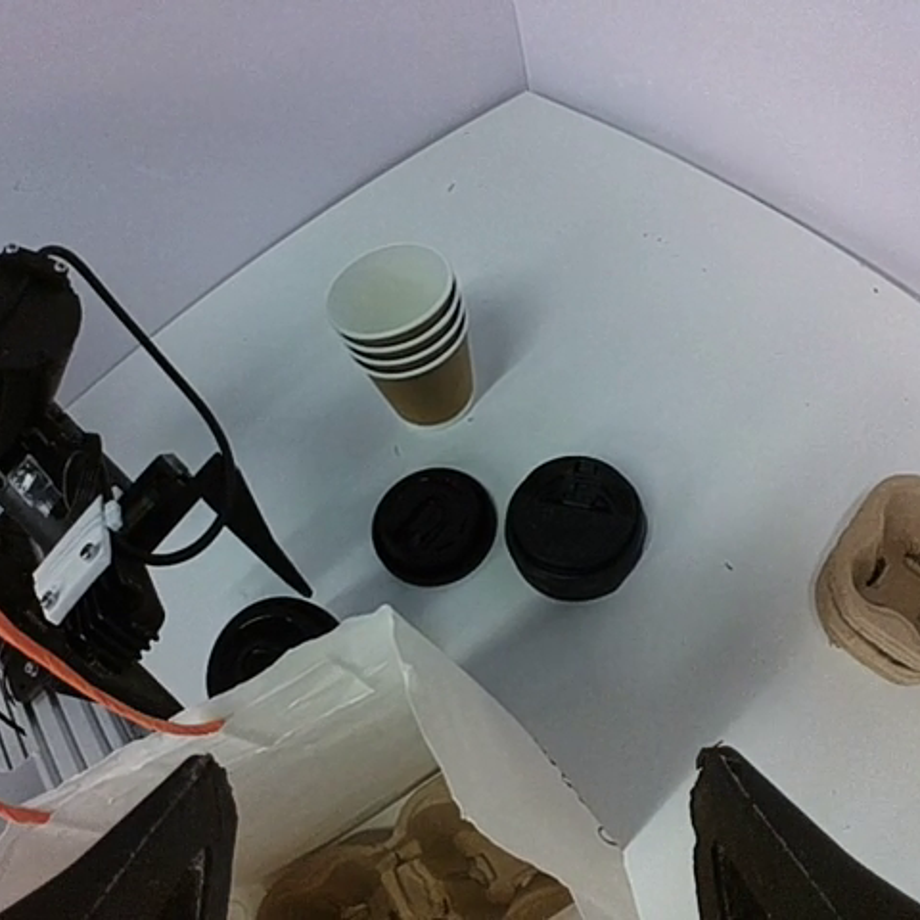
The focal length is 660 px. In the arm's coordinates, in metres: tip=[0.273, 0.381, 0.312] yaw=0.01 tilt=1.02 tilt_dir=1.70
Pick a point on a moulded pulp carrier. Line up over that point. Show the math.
Moulded pulp carrier: at (441, 853)
Spot straight below the gripper: (566, 811)
Error right in the image ≈ -0.070 m
Error up in the image ≈ -0.022 m
Image right, in the arm's axes = (cos(yaw), sin(yaw)) = (cos(0.01), sin(0.01)) = (1.000, 0.010)
Image up, in the arm's axes = (-sin(yaw), cos(yaw)) = (-0.010, 1.000)
Move = error right * image right + error up * image up = -0.070 * (1.000, 0.010) + (-0.022) * (-0.010, 1.000) = (-0.070, -0.023) m
New position = tip + move = (0.273, 0.381) + (-0.070, -0.023) = (0.203, 0.358) m
Distance to move = sqrt((-0.070)^2 + (-0.023)^2) = 0.074 m
Already lined up (within 0.02 m)? 0.074 >= 0.02, so no
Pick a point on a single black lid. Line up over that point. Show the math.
Single black lid: at (434, 526)
Spot straight below the gripper: (566, 811)
Error right in the image ≈ -0.076 m
Error up in the image ≈ 0.194 m
Image right, in the arm's axes = (cos(yaw), sin(yaw)) = (cos(0.01), sin(0.01)) = (1.000, 0.010)
Image up, in the arm's axes = (-sin(yaw), cos(yaw)) = (-0.010, 1.000)
Move = error right * image right + error up * image up = -0.076 * (1.000, 0.010) + 0.194 * (-0.010, 1.000) = (-0.078, 0.193) m
New position = tip + move = (0.273, 0.381) + (-0.078, 0.193) = (0.195, 0.574) m
Distance to move = sqrt((-0.078)^2 + 0.193^2) = 0.208 m
Already lined up (within 0.02 m)? 0.208 >= 0.02, so no
